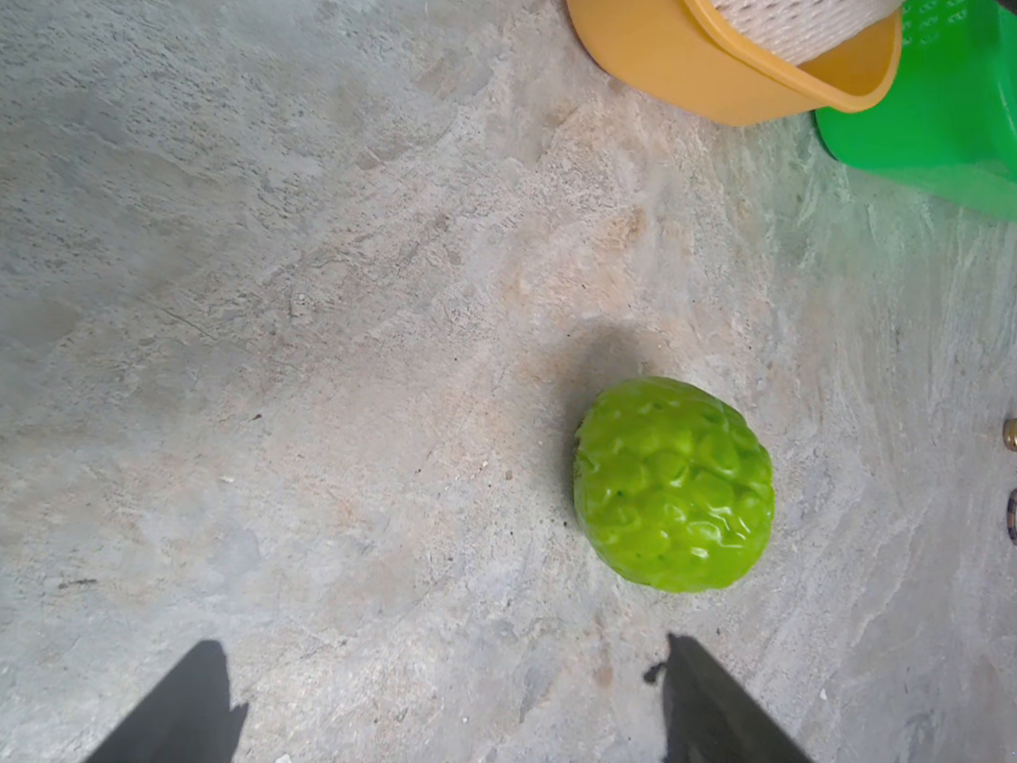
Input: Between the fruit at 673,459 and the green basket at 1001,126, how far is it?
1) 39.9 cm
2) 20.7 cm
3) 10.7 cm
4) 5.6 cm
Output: 2
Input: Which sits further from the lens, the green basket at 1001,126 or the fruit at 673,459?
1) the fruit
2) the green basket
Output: 2
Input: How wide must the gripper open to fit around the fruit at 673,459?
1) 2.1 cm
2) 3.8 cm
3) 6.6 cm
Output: 3
